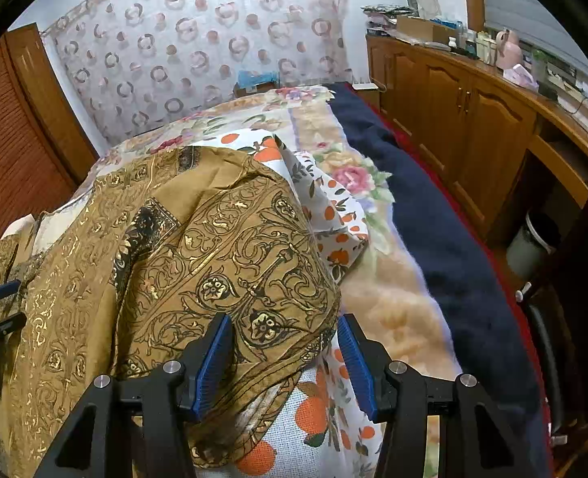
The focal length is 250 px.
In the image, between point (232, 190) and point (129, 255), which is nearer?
point (129, 255)

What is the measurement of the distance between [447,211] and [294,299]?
48.0cm

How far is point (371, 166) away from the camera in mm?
595

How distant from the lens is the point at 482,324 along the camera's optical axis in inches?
11.64

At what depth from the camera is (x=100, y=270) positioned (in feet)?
0.506

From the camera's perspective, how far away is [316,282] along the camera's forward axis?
12.2 cm

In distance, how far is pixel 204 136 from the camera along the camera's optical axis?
2.976 ft

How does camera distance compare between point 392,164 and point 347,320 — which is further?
point 392,164

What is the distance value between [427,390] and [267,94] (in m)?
1.281

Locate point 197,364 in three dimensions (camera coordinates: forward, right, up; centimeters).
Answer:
(7.1, -3.1, -4.1)

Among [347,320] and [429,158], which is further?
[429,158]

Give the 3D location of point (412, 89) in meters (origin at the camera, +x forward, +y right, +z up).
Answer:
(1.185, 0.704, 0.896)

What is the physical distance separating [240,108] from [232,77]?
0.832m

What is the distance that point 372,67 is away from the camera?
5.108 feet

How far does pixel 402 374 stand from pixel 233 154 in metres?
0.180

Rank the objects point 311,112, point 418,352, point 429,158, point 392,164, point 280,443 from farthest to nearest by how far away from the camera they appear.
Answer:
1. point 429,158
2. point 311,112
3. point 392,164
4. point 418,352
5. point 280,443

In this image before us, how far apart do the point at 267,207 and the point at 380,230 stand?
35.9 cm

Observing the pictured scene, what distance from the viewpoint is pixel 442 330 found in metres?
0.311

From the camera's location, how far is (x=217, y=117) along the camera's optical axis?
101.8 cm

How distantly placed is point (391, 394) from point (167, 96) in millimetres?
2143

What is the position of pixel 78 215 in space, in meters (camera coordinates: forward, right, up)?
(0.217, -0.254, 0.033)

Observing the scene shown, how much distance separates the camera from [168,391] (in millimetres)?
56

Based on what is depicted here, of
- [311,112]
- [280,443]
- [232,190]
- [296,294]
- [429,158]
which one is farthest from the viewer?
[429,158]
